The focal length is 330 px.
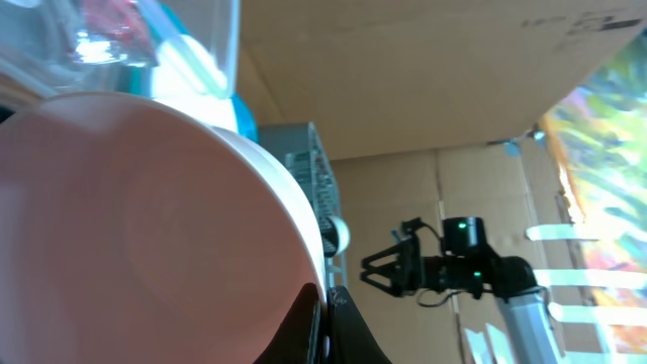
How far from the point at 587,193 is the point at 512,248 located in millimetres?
332

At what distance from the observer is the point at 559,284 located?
1065 mm

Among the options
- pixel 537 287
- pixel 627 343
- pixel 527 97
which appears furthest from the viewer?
pixel 627 343

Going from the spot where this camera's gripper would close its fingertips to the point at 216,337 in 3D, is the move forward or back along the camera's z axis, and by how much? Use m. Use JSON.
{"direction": "forward", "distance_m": 0.030}

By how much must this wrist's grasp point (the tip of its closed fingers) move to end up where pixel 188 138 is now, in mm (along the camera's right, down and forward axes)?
(-43, -48, 11)

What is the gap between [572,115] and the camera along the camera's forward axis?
1214mm

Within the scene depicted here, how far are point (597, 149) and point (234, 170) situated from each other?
1475 mm

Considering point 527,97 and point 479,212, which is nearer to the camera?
point 527,97

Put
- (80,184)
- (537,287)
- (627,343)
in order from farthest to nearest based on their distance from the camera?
(627,343) > (537,287) > (80,184)

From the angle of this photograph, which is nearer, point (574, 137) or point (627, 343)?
point (627, 343)

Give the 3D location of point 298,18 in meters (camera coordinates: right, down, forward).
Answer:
(-0.044, -0.281, 0.558)

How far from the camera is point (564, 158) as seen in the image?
46.09 inches

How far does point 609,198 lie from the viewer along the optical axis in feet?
3.659

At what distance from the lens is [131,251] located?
125 mm

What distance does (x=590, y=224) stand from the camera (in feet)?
3.603

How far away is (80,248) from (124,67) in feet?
0.641

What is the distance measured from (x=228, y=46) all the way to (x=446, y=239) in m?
0.496

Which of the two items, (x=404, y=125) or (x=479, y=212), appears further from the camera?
(x=479, y=212)

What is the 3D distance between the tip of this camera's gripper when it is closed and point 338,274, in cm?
96.4

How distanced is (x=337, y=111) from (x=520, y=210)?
758mm

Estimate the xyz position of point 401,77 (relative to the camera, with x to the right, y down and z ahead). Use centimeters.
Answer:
(17.6, -24.0, 74.5)

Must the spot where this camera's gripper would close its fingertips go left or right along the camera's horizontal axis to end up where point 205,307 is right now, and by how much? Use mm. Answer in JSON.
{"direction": "left", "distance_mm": 45}

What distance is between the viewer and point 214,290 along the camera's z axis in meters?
0.124

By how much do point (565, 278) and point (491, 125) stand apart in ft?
1.841

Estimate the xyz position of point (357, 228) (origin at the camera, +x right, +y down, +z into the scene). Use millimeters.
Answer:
(119, 163, 1194)

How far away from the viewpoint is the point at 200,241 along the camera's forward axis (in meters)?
0.123

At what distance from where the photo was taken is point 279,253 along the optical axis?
11.6cm
